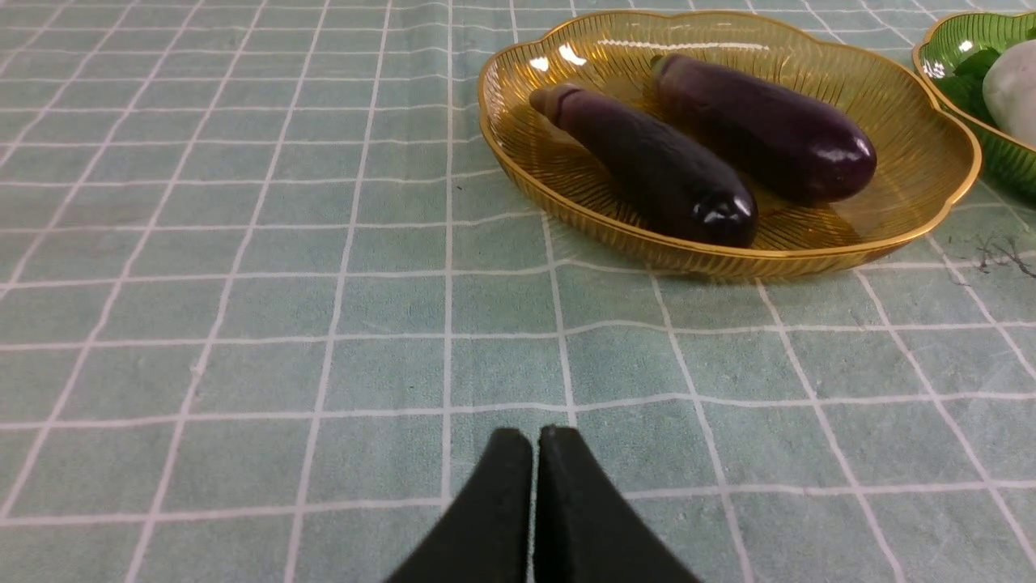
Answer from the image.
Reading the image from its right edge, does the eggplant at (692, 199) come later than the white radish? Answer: yes
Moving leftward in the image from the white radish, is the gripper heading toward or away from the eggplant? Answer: toward
